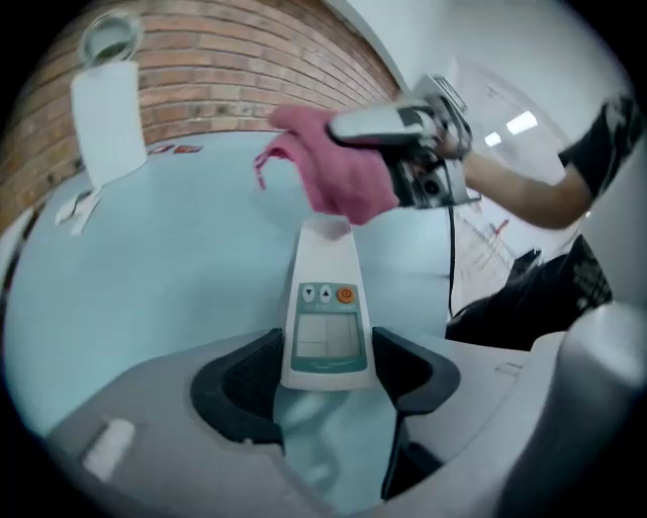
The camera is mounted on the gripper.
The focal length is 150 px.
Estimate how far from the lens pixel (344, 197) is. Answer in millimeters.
107 mm
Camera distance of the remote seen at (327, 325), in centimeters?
10.3 cm
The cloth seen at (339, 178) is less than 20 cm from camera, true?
Yes
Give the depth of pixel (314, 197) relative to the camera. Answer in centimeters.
11.3 cm
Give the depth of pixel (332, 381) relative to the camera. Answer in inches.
3.2 in
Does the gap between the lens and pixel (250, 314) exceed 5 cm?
Yes
